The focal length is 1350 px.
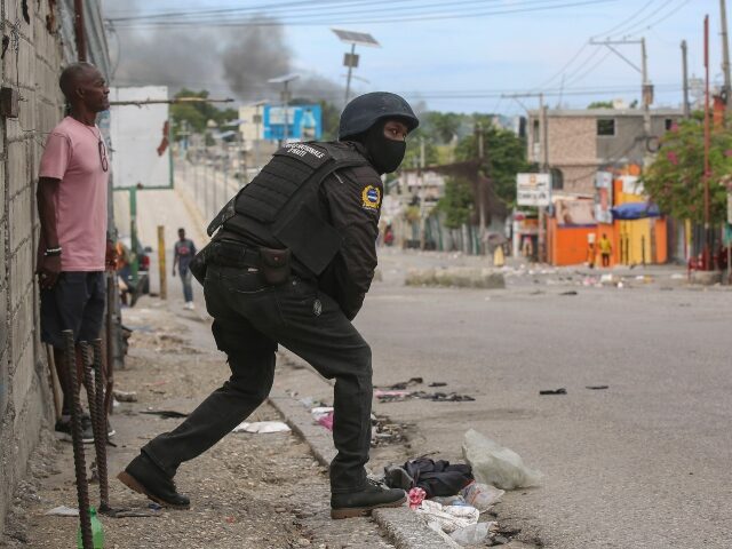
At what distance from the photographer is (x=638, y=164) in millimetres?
66312

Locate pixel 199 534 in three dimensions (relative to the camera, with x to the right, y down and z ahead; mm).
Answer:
(-644, 1007, 5242)

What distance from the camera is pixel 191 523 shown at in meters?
5.45

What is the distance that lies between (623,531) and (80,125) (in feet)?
11.3

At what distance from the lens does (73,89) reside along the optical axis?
6.98m

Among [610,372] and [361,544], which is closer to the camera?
[361,544]

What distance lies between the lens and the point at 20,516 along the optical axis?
5.33 m

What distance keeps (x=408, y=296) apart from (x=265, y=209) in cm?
2169

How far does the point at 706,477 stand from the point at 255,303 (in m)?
2.40

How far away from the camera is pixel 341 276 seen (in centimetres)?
530

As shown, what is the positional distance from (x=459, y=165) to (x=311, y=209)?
6168cm

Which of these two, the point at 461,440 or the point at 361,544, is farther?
the point at 461,440

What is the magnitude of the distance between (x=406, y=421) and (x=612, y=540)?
12.0ft

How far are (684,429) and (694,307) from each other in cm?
1270

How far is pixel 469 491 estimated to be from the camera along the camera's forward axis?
6.07 metres

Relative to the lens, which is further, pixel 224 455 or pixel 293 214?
pixel 224 455

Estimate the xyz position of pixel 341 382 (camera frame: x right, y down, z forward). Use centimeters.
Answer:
(-10, 43, 539)

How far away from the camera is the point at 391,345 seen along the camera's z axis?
14891 millimetres

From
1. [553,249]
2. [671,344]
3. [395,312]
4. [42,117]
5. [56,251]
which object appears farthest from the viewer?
[553,249]

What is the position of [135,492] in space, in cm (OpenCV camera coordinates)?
(-102, 96, 599)

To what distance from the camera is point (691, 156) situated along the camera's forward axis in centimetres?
3494

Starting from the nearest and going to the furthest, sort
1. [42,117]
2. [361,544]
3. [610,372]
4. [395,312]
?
[361,544]
[42,117]
[610,372]
[395,312]

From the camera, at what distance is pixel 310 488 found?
20.8 feet
